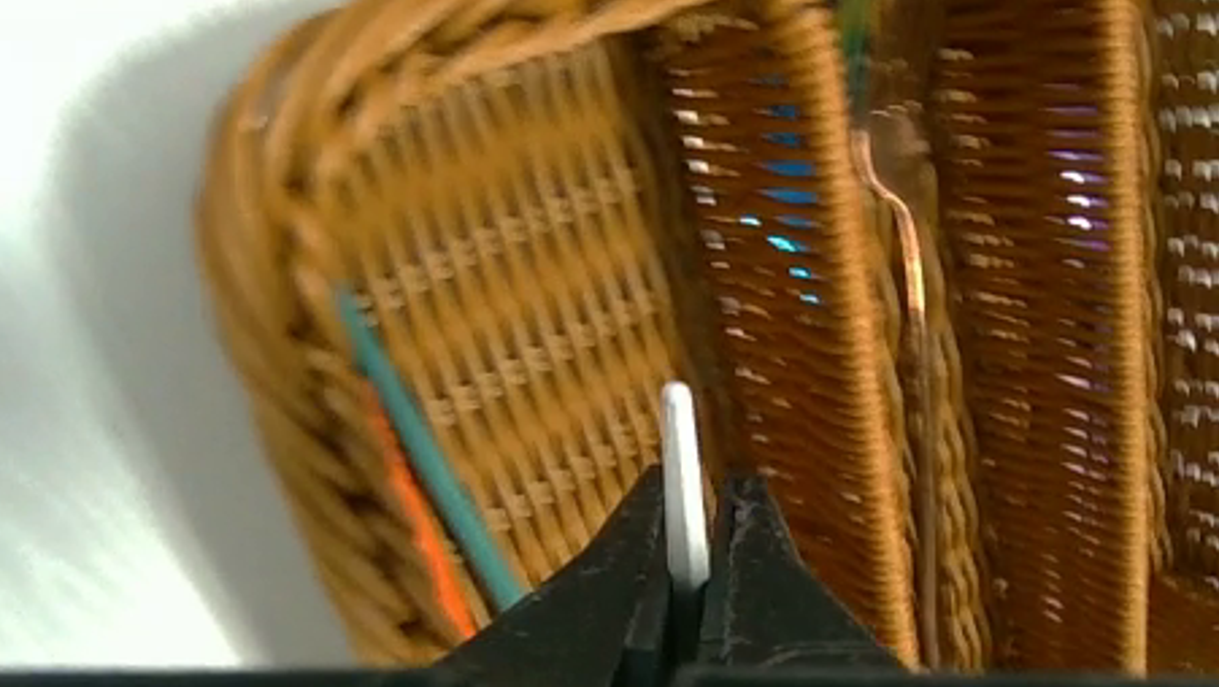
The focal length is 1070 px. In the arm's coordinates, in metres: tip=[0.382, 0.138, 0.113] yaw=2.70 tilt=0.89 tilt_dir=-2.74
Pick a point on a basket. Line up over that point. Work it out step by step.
Basket: at (566, 160)
Going straight down, the gripper lands at: (450, 371)
Offset right in the picture ≈ 0.027 m
Offset up in the picture ≈ 0.041 m
Picture right, in the arm's axes = (cos(yaw), sin(yaw)) = (cos(2.70), sin(2.70)) = (-0.904, 0.427)
Picture up, in the arm's axes = (-sin(yaw), cos(yaw)) = (-0.427, -0.904)
Move = offset right × picture right + offset up × picture up = 0.027 × (-0.904, 0.427) + 0.041 × (-0.427, -0.904) = (-0.042, -0.026) m
Target = tip + move = (0.382, 0.138) + (-0.042, -0.026) = (0.340, 0.112) m
Distance to move = √((-0.042)² + (-0.026)²) = 0.049 m
Lined up to begin with (within 0.02 m)? 0.049 ≥ 0.02, so no
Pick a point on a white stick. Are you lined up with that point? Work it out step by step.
White stick: at (693, 553)
Going straight down, the gripper lands at: (450, 371)
Offset right in the picture ≈ -0.026 m (as if seen from straight overhead; perspective puts the point's pixel right of the landing spot)
Offset up in the picture ≈ 0.010 m (as if seen from straight overhead; perspective puts the point's pixel below the landing spot)
Picture right, in the arm's axes = (cos(yaw), sin(yaw)) = (cos(2.70), sin(2.70)) = (-0.904, 0.427)
Picture up, in the arm's axes = (-sin(yaw), cos(yaw)) = (-0.427, -0.904)
Move = offset right × picture right + offset up × picture up = -0.026 × (-0.904, 0.427) + 0.010 × (-0.427, -0.904) = (0.019, -0.020) m
Target = tip + move = (0.382, 0.138) + (0.019, -0.020) = (0.401, 0.118) m
Distance to move = √(0.019² + (-0.020)²) = 0.028 m
Lined up (within 0.02 m)? 0.028 ≥ 0.02, so no
